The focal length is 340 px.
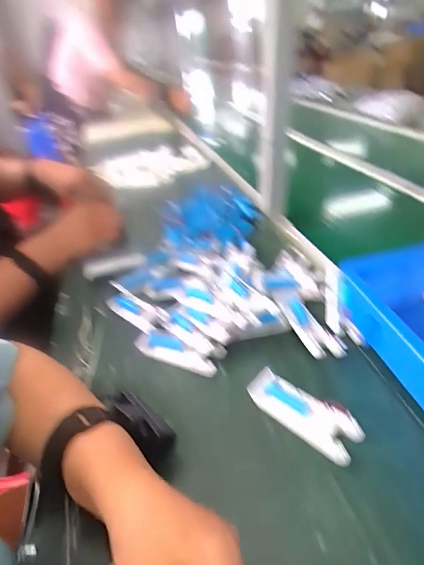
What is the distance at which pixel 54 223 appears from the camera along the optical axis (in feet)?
2.337

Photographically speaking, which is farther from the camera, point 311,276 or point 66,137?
point 66,137

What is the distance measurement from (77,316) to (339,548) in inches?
16.54

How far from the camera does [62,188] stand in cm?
74.7

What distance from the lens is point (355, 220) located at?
1548 mm

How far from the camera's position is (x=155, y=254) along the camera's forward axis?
59.7 cm

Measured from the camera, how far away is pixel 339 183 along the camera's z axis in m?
1.357

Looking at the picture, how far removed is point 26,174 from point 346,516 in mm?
854

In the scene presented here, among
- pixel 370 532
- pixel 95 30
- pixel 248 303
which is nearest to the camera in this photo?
pixel 370 532

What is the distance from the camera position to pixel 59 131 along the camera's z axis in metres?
1.707

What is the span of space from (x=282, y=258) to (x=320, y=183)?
953 millimetres

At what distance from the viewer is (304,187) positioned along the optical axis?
55.36 inches

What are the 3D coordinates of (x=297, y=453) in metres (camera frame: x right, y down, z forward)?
(0.080, 0.160, 0.314)

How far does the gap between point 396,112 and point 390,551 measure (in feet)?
5.064

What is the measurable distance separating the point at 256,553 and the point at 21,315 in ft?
1.693

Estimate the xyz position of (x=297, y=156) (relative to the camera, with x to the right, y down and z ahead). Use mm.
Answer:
(327, -486, 1289)

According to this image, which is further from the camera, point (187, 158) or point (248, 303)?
point (187, 158)

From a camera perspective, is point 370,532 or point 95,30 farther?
point 95,30

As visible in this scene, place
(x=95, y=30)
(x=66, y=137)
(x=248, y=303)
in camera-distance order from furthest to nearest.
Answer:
1. (x=66, y=137)
2. (x=95, y=30)
3. (x=248, y=303)

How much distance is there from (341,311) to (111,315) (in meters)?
0.321

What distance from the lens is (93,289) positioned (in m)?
0.538

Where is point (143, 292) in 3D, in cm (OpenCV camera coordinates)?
(-10.6, 1.6, 52.1)

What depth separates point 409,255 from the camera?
1.417ft
